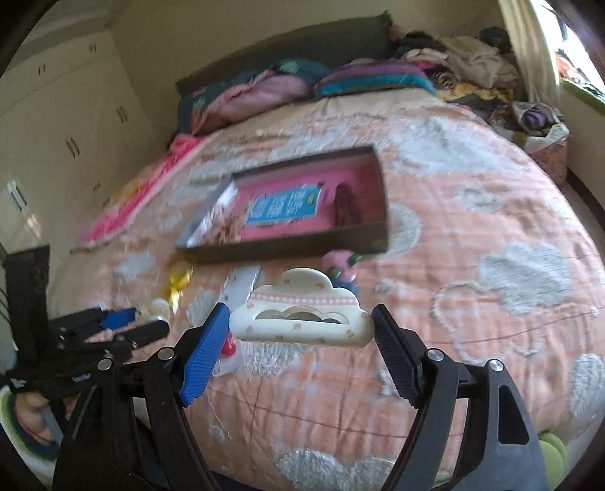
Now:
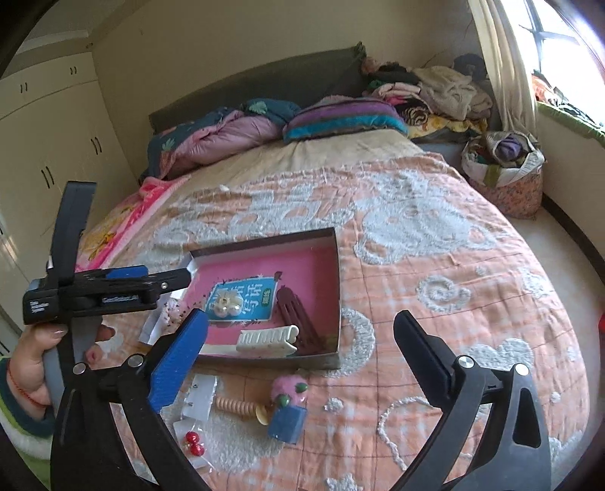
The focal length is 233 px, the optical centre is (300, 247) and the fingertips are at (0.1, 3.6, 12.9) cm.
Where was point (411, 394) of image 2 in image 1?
[461, 277]
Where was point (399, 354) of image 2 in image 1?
[444, 240]
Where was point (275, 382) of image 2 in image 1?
[325, 256]
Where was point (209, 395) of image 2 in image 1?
[248, 286]
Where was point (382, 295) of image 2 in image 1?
[422, 196]
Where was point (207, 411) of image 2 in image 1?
[245, 301]
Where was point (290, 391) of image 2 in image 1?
[341, 262]
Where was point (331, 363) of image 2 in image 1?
[380, 241]
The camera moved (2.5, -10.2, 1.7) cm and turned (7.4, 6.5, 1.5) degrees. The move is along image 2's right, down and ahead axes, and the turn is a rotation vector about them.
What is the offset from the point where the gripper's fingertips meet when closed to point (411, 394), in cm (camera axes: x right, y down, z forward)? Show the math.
Same point in image 1: (461, 277)
Lens distortion: too large to triangulate
Estimated depth: about 18.7 cm
Right of the camera: about 11.6 cm
Down from the camera: about 15.3 cm
Offset = (right, down, depth) - fingertips = (11.6, 15.3, 18.7) - (0.1, 3.6, 12.9) = (11.5, 11.7, 5.8) cm
Between the fingers? no
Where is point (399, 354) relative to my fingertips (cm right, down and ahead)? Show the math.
Same point in image 1: (444, 240)
Lens distortion: too large to triangulate
Estimated depth: about 22.5 cm
Right of the camera: about 11.1 cm
Down from the camera: about 12.0 cm
Offset = (right, down, depth) - fingertips = (11.1, 12.0, 22.5) - (0.1, 3.6, 12.9) = (11.0, 8.4, 9.6) cm
Between the fingers? no
